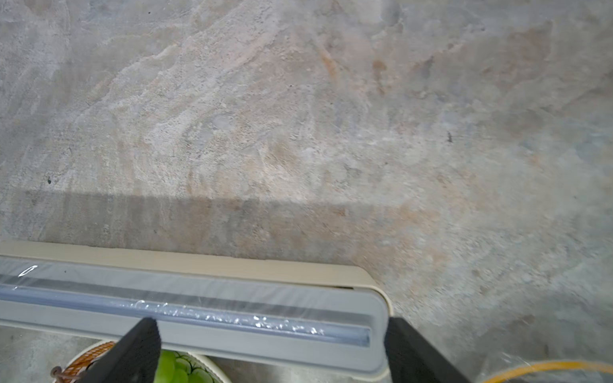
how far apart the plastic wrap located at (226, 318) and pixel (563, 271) Around 26 centimetres
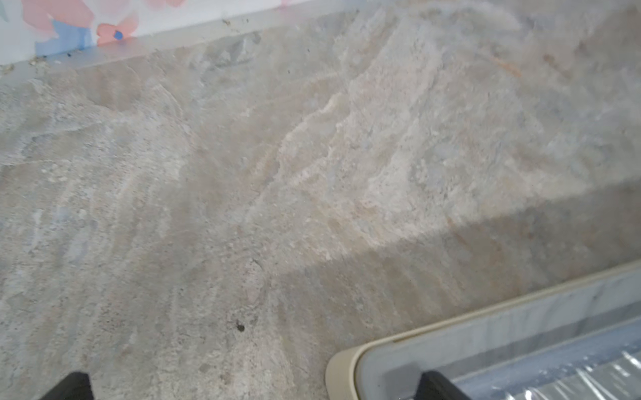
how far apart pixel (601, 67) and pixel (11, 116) Around 50 centimetres
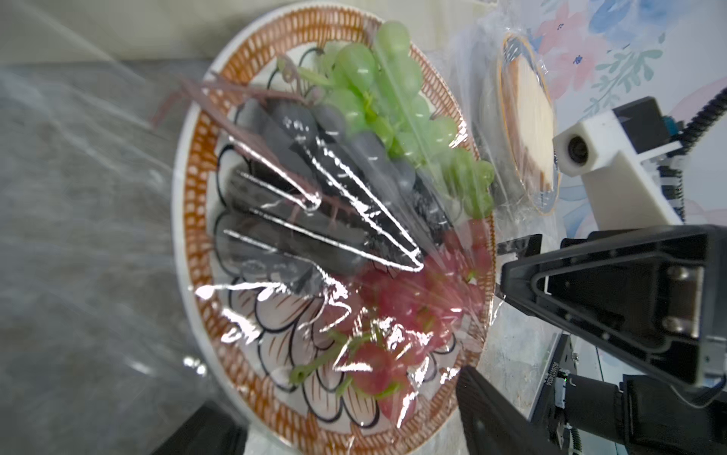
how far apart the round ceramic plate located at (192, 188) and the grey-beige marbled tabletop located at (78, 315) Around 6 centimetres
